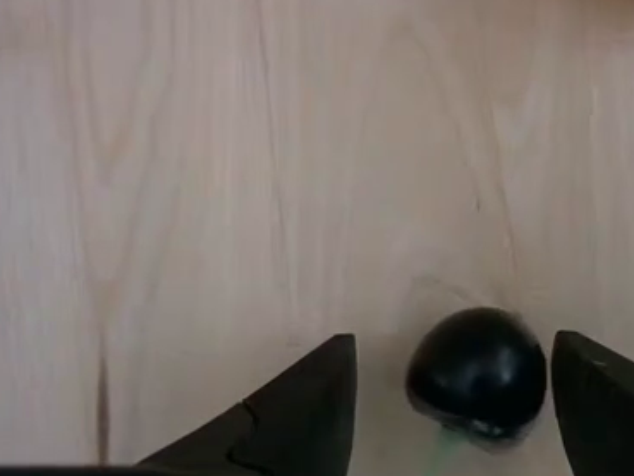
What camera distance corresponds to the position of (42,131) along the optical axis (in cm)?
12.9

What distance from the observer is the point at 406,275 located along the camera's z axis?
0.12 m

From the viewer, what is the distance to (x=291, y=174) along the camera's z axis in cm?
12.1

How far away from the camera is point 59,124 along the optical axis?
129mm

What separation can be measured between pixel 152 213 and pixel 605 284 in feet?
0.32

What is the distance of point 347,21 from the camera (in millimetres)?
123

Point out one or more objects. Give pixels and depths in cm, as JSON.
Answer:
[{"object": "small dark round fruit", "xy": [476, 372], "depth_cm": 9.6}]

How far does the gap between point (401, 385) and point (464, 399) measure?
0.02 m

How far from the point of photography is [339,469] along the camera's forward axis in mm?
95

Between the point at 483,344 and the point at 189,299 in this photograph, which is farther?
the point at 189,299

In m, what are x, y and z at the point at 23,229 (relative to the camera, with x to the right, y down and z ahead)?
(-0.062, -0.002, 0.127)

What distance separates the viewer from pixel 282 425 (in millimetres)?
69

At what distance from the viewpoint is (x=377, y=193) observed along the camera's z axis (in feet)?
0.39

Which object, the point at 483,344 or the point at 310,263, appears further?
the point at 310,263

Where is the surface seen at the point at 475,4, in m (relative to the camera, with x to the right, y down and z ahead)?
(0.035, -0.051, 0.120)

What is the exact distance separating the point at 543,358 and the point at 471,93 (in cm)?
5.9

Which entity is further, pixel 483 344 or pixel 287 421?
pixel 483 344

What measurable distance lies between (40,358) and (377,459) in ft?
0.24
